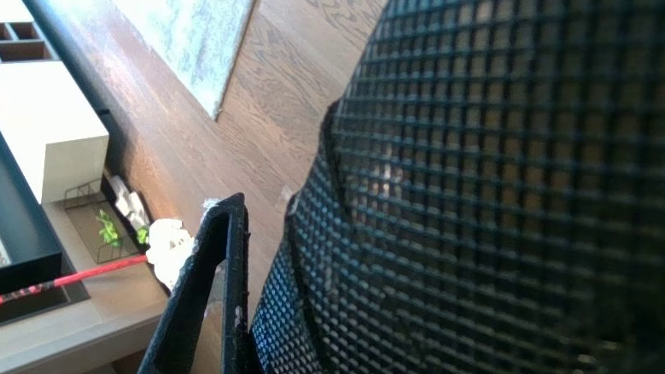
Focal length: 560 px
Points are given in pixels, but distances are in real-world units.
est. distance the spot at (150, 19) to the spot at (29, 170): 1.08 metres
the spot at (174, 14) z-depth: 2.17 metres
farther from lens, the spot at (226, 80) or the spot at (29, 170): the spot at (29, 170)
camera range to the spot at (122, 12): 2.45 metres
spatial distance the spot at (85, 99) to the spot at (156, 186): 0.63 metres
